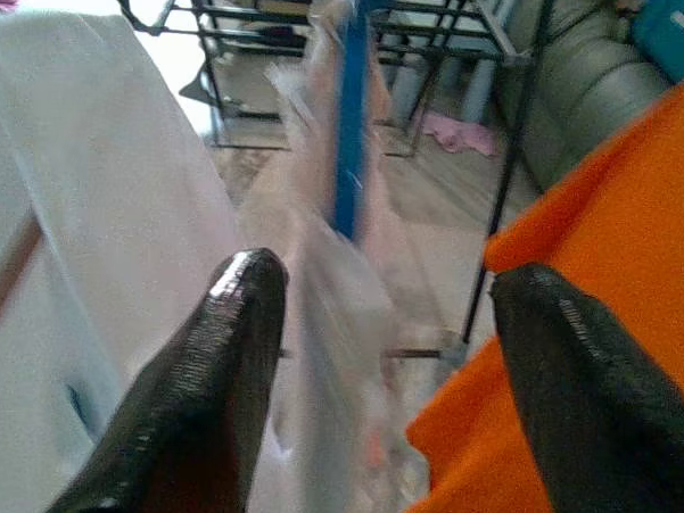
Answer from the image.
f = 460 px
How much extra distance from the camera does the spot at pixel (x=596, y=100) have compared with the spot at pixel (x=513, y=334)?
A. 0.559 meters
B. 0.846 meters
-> B
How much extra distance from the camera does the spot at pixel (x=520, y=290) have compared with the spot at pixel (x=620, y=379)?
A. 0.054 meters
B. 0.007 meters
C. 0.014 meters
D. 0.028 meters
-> D
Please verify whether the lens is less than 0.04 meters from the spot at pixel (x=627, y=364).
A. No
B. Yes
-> A
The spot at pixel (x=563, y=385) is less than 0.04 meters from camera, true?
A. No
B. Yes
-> A
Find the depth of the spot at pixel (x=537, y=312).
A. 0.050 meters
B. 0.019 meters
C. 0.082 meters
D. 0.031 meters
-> C
